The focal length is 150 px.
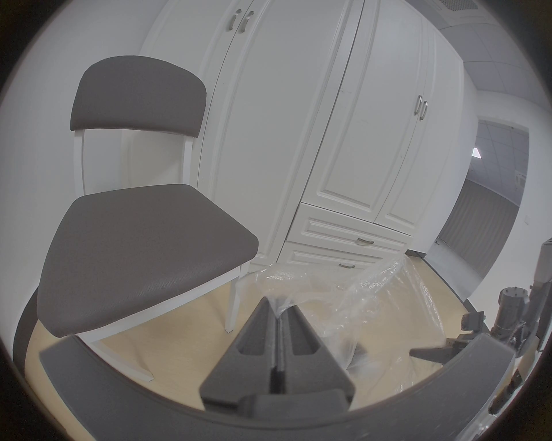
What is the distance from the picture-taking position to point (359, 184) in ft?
1.823

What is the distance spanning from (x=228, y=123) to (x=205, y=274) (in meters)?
0.468

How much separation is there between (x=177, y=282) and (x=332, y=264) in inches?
29.78

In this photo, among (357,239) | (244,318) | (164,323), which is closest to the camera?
(164,323)

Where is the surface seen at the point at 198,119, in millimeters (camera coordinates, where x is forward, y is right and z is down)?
(372, -241, -318)

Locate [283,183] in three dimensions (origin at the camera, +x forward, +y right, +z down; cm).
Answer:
(53.8, 2.6, -14.0)

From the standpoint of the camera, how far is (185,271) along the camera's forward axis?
0.567ft

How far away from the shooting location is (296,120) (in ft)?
1.425

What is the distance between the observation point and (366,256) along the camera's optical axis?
749mm

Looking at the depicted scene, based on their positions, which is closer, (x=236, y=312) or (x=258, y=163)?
(x=236, y=312)

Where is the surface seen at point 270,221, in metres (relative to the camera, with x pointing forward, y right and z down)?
(0.612, -0.025, 0.001)

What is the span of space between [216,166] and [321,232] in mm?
509

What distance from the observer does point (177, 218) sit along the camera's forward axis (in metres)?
0.265

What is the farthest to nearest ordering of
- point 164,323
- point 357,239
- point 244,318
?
point 357,239 → point 244,318 → point 164,323

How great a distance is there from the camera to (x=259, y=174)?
51.8 cm

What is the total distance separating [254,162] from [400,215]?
76.5cm

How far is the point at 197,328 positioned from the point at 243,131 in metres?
0.719

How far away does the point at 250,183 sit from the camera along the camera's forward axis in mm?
533

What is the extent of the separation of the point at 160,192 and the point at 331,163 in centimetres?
56.2

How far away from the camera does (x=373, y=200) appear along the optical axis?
594 mm

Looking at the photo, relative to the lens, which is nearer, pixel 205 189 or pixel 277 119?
pixel 277 119

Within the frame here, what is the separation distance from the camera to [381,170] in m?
0.527

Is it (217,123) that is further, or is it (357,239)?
(357,239)
